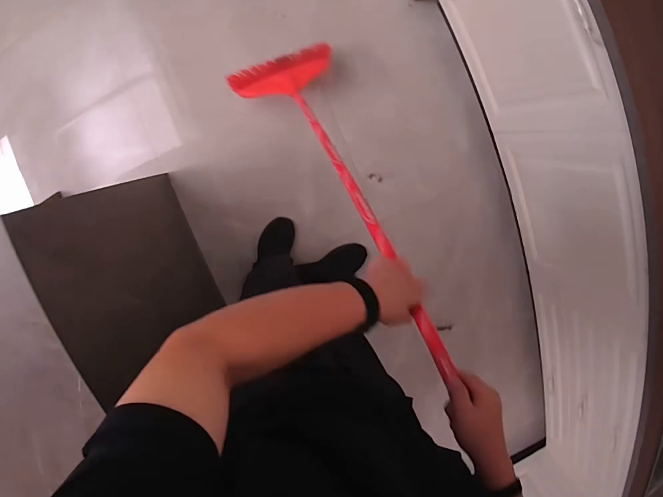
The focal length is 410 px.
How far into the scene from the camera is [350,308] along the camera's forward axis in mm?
460

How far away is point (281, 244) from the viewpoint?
4.412 feet

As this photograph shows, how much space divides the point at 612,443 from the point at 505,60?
4.231 ft

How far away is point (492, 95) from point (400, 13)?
43.9 centimetres

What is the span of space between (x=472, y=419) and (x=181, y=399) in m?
0.361

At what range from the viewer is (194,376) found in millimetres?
298

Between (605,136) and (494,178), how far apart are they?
0.620 m

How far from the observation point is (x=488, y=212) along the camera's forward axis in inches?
56.81

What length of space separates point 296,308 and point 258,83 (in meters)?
0.872

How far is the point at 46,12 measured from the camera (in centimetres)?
100.2

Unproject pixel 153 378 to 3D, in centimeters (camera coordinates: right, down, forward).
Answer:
(-14.1, 10.8, 29.8)

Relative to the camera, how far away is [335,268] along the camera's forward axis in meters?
1.410

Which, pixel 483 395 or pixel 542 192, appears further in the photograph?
pixel 542 192

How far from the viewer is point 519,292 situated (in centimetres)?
150.9

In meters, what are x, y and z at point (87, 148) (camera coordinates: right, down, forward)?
(-0.848, -0.342, 1.219)

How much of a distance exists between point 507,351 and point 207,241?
4.314 feet

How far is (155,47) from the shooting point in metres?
1.157

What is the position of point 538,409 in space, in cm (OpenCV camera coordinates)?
(96.3, 74.3, 160.9)

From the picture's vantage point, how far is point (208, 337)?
354 millimetres
